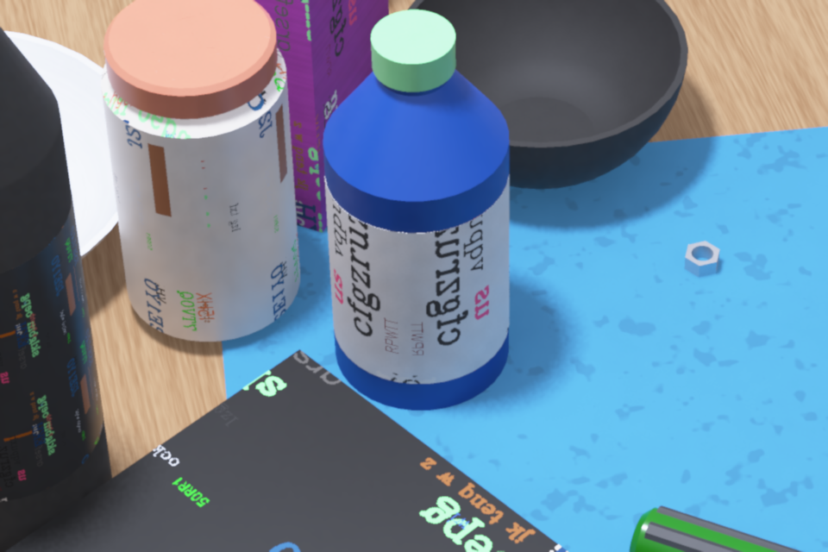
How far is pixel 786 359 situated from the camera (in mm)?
1129

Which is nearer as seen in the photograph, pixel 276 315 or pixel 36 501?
pixel 36 501

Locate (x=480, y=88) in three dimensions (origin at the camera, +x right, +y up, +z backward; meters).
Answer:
(0.029, 0.080, -1.237)

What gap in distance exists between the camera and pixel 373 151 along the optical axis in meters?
1.04

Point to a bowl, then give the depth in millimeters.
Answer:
(570, 78), 1241 millimeters

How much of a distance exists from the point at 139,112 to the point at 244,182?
4.9 cm

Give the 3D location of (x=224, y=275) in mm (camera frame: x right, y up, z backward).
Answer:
(-73, 0, -1111)

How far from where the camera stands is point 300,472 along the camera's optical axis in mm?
1062

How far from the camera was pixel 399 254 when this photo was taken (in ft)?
3.47

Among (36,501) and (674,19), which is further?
(674,19)

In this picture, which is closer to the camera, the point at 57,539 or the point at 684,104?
the point at 57,539

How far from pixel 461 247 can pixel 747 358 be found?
0.460ft

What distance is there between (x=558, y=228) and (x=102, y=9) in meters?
0.25

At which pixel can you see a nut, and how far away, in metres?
[705,253], 1.169 metres

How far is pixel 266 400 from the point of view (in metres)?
1.09

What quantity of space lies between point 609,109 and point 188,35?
0.754 feet

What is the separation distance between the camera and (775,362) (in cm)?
112.8

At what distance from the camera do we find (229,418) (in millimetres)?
1082

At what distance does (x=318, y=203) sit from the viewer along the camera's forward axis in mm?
1174
